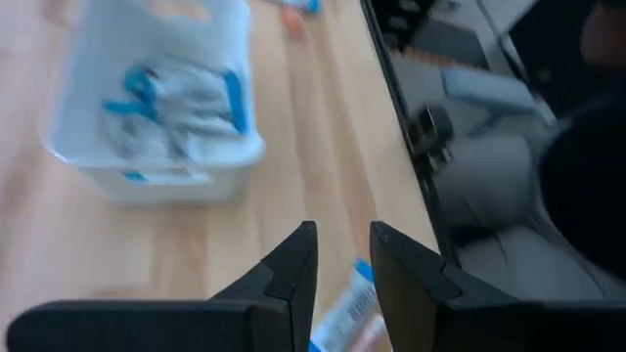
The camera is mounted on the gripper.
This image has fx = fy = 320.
Tell me whether the loose blue packet at 344,312 is above or below the gripper axis in the wrist view, and how far. Give it in inches.
Answer:
5.5 inches down in the tool frame.
What's the remaining forward stroke to the loose blue packet at 344,312? Give it in inches.
Answer:
Around 4.5 inches to go.
